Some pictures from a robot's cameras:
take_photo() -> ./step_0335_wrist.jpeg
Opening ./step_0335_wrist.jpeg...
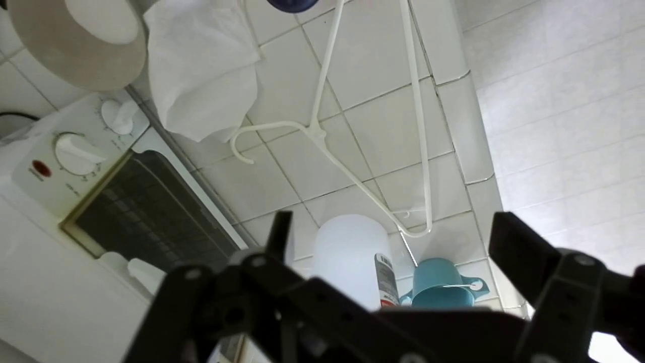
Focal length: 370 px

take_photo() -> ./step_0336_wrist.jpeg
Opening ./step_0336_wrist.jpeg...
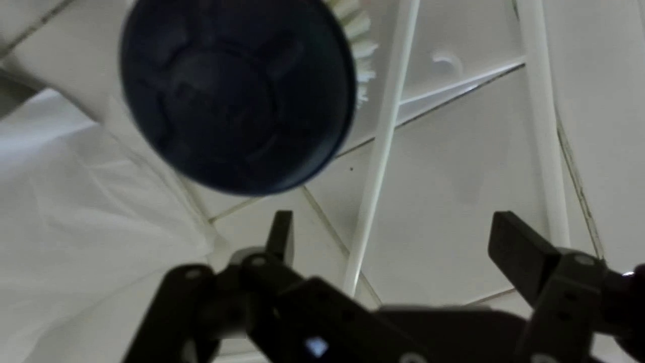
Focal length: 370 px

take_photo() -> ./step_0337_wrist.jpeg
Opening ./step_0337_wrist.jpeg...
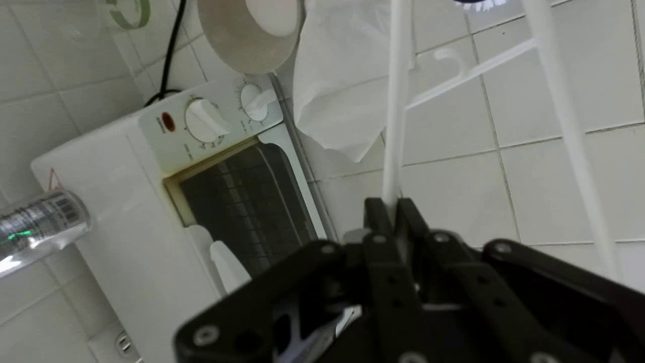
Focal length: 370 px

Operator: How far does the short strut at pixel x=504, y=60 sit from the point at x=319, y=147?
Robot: 22 cm
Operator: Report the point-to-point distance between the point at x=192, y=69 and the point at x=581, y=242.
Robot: 51 cm
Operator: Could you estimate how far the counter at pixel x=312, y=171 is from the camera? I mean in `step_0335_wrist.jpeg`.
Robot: 51 cm
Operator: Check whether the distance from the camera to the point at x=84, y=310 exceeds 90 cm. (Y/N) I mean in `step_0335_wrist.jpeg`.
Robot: N
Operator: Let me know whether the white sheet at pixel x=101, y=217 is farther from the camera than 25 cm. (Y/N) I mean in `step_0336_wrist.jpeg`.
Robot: N
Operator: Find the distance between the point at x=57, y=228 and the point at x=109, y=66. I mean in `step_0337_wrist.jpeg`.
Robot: 29 cm
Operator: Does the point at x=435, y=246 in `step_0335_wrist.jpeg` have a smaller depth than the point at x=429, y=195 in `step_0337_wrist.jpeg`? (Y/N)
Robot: N
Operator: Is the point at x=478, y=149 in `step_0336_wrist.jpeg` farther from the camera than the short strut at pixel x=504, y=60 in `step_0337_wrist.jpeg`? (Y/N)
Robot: N
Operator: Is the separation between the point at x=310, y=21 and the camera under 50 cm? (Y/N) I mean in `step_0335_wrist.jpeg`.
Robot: Y
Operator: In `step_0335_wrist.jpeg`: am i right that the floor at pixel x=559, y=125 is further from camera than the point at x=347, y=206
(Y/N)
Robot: Y
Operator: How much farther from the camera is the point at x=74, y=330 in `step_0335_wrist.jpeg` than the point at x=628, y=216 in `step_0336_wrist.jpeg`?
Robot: 24 cm
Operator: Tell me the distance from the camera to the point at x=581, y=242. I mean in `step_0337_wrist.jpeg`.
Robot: 36 cm
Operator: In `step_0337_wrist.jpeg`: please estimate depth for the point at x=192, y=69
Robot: 51 cm
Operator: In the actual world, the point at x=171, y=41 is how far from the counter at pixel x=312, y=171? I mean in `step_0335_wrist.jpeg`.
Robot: 23 cm
